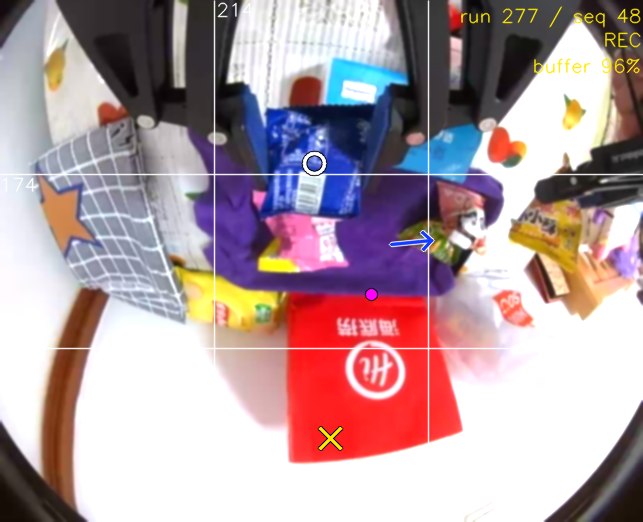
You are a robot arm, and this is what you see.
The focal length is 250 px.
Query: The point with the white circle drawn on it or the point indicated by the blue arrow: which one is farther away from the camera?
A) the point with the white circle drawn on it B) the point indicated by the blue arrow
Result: B
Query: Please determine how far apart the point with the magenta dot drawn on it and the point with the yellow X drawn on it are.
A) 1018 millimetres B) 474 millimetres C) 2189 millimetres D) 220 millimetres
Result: D
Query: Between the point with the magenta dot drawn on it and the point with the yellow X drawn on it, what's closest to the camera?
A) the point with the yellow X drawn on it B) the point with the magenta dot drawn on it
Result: A
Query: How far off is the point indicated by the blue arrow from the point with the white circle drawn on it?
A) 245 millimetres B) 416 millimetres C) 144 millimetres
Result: A
